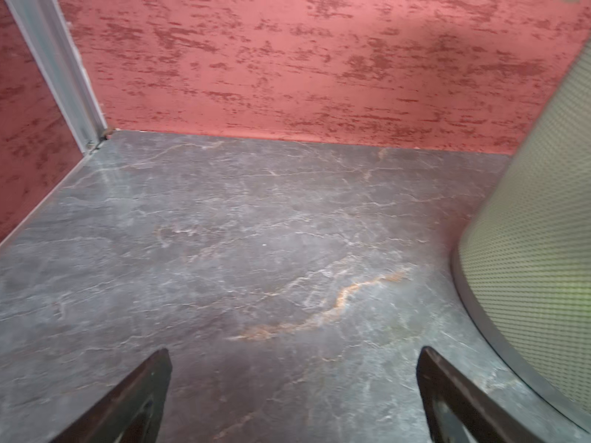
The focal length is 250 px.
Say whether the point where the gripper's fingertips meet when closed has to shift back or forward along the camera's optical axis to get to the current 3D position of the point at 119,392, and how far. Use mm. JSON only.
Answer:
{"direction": "back", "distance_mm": 24}

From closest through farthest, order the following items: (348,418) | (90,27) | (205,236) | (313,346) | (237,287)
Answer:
(348,418), (313,346), (237,287), (205,236), (90,27)

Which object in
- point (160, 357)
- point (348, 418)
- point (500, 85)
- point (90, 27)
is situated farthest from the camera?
point (500, 85)

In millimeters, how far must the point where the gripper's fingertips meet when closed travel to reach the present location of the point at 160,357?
47

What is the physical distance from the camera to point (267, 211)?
0.293m

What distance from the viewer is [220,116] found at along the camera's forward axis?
1.363 ft

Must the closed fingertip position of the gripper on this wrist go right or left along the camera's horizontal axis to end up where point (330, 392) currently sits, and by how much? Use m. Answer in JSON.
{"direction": "right", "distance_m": 0.026}

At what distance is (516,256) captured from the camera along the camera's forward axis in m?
0.181

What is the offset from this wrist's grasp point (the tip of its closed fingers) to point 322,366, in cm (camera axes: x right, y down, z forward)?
(2.2, 5.0, 8.9)

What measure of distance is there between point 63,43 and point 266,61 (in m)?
0.270

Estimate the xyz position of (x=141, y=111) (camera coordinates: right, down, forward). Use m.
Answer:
(-0.252, -0.167, 0.401)

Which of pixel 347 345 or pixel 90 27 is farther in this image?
pixel 90 27

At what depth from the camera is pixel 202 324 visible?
0.641 feet

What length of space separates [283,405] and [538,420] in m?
0.176

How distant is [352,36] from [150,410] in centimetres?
42.4

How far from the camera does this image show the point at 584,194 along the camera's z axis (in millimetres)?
141

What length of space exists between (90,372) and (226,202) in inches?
7.23

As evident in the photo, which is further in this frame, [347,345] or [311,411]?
[347,345]

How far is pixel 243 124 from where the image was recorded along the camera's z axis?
1.397 feet

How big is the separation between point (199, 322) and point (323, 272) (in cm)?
11.5

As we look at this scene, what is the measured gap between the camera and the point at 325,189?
333 mm

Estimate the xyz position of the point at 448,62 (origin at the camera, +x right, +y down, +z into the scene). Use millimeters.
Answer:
(232, -225, 379)

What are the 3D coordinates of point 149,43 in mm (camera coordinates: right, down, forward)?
(-203, -232, 341)

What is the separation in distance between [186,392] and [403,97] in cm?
45.8

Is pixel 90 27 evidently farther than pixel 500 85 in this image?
No

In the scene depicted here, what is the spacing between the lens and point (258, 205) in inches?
11.74

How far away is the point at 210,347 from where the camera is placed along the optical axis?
0.185 metres
